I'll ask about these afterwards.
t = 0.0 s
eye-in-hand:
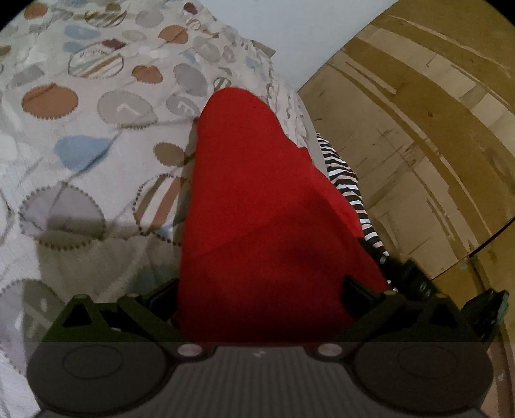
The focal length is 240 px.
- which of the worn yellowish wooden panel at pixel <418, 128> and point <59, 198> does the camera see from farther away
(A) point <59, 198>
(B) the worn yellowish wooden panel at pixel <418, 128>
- B
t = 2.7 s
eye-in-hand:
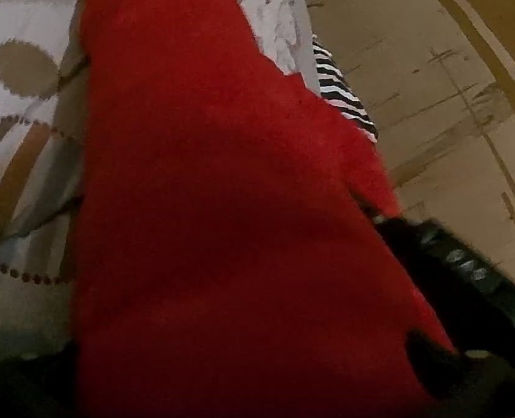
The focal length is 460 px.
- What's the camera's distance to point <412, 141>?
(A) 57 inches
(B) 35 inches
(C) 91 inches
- B
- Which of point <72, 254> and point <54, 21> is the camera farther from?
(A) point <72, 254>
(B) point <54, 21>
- B
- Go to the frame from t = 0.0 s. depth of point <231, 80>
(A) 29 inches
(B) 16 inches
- B
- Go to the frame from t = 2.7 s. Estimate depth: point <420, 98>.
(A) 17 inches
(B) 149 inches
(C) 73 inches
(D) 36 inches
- D
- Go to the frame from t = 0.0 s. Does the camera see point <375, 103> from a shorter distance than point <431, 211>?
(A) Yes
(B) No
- B
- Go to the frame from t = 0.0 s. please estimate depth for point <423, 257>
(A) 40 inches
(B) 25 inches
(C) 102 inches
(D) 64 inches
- B
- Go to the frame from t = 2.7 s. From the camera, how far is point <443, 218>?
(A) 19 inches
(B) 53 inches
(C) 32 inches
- C
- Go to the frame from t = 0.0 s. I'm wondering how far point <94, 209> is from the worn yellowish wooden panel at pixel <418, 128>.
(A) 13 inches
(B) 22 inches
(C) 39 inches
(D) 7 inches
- C
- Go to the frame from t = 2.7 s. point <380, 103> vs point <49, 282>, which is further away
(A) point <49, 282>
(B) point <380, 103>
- B
